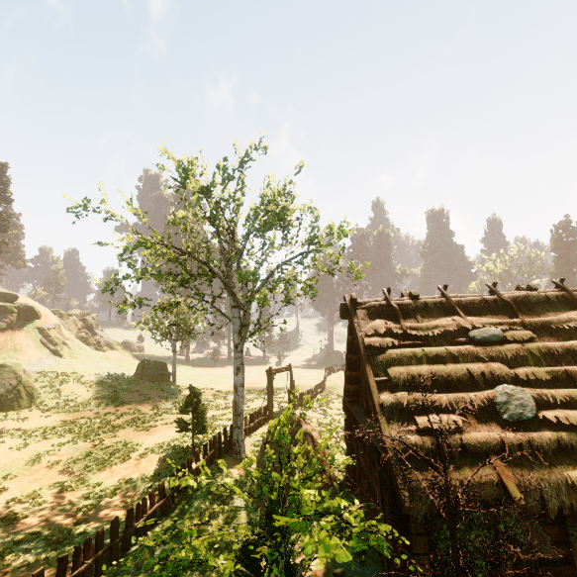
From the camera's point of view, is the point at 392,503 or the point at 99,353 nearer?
the point at 392,503

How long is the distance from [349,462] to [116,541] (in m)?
8.88

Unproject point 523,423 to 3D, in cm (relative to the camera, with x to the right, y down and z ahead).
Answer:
(544, 314, 736)

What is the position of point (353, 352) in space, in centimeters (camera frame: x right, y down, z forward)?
(260, 260, 1263)

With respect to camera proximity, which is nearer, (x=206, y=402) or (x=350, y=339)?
(x=350, y=339)

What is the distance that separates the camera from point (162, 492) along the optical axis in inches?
474

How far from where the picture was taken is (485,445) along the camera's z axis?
6.85 metres

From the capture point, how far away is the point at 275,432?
6.86 metres

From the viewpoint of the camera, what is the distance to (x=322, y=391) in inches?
1431

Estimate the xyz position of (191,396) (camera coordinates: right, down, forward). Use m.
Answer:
(-5.35, 5.99, 17.30)

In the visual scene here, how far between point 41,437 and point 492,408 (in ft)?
81.3

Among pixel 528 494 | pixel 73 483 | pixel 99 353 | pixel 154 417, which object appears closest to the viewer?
pixel 528 494

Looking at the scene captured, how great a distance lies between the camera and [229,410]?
87.9ft

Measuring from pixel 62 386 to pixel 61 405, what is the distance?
3162 mm

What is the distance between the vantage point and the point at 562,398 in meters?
7.67

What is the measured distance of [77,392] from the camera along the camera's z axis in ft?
95.2

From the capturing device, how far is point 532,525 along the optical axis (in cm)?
647

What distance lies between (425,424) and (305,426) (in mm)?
6208

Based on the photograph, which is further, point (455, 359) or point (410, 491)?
point (455, 359)

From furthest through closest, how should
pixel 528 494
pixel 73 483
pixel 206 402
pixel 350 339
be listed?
pixel 206 402
pixel 73 483
pixel 350 339
pixel 528 494

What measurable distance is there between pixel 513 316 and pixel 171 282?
18.1 metres

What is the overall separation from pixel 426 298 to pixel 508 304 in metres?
2.52

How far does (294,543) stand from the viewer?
18.6 ft
